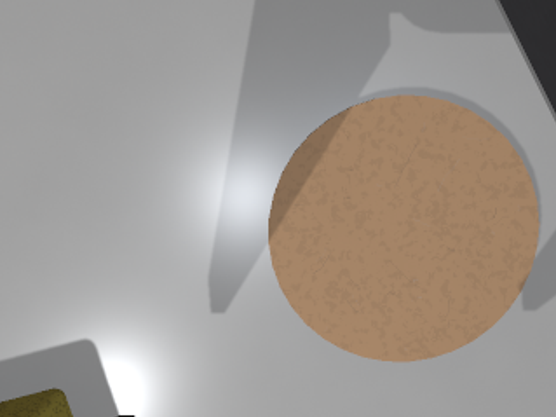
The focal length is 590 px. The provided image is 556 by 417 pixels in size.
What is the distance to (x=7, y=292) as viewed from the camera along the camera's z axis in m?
0.21

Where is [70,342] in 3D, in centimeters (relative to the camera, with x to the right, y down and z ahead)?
(-7.2, 4.7, 21.0)

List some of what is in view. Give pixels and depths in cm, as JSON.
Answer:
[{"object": "coaster", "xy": [403, 227], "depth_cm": 19.5}]

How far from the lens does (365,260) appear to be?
0.648 ft

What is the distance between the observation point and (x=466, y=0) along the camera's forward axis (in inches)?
7.34

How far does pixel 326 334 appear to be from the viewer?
202 mm

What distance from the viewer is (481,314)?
0.653 feet

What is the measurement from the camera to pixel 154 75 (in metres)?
0.19

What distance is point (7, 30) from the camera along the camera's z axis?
0.19 m

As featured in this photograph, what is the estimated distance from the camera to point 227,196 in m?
0.20

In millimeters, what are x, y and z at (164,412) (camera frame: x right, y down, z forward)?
(-40, 73, 213)

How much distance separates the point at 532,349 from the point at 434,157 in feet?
0.26
